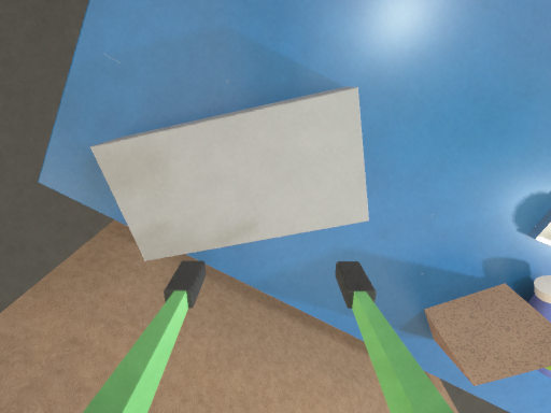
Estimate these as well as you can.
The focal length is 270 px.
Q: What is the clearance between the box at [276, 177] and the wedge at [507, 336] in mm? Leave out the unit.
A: 177
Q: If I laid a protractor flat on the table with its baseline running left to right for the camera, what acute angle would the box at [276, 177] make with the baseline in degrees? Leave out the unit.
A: 12
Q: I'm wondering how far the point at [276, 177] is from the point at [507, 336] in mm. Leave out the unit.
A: 285
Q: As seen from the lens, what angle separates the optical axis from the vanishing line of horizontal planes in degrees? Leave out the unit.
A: 66
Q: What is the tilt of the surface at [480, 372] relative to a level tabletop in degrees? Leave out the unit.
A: 90
